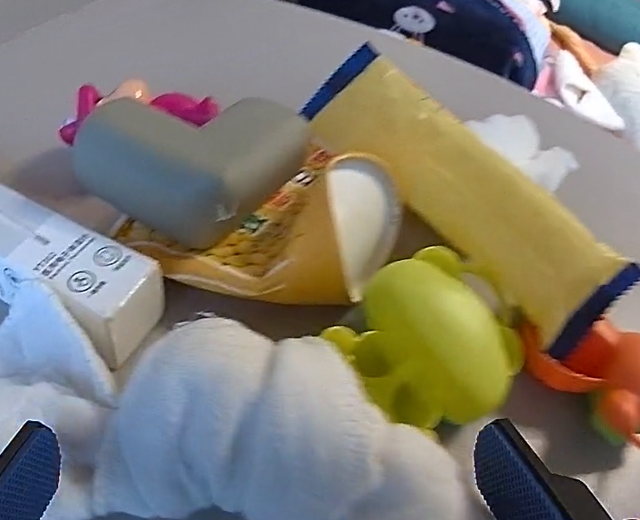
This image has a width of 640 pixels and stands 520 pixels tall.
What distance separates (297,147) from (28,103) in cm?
18.2

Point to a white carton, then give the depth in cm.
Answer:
(12, 244), 14.5 cm

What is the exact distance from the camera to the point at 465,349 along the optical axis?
0.475 ft

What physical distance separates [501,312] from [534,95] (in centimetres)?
25.2

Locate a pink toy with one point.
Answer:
[174, 103]

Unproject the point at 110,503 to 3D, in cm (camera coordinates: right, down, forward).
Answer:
(-4.9, 5.8, 10.4)

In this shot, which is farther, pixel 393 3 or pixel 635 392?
pixel 393 3

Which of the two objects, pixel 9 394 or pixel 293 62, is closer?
pixel 9 394

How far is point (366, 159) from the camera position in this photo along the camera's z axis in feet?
0.571

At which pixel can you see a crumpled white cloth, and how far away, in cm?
[258,447], 9.5 cm

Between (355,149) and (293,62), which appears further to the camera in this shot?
(293,62)

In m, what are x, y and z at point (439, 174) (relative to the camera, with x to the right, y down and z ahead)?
(0.044, -0.032, 0.186)

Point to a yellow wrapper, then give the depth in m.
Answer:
(268, 257), 0.166 m

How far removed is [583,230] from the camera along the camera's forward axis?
16.7cm

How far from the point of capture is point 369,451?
0.310 feet

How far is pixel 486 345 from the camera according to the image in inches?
5.80

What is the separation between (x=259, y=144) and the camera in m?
0.166

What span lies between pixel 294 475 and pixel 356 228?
87 mm

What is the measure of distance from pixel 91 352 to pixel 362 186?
10.0cm

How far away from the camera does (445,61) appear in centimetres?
36.3

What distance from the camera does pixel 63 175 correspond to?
21.1 cm

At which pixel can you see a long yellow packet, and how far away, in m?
(465, 191), 0.180 m
